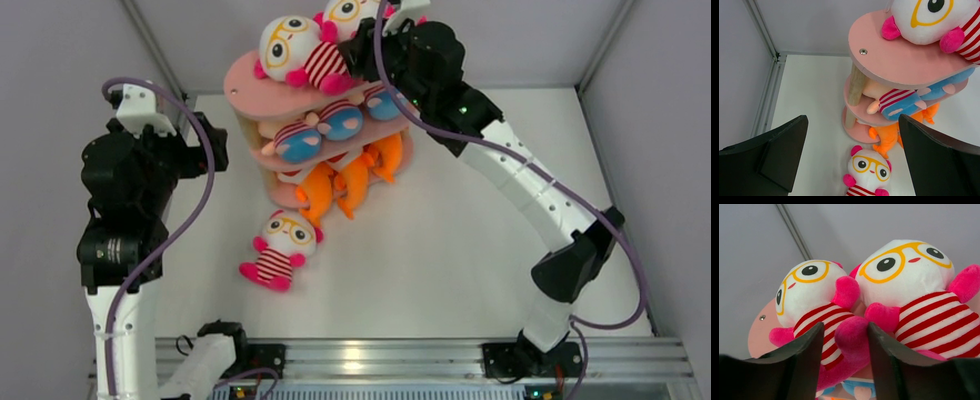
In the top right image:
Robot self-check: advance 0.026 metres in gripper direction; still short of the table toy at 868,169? Yes
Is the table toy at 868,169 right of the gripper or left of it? From what I can see, right.
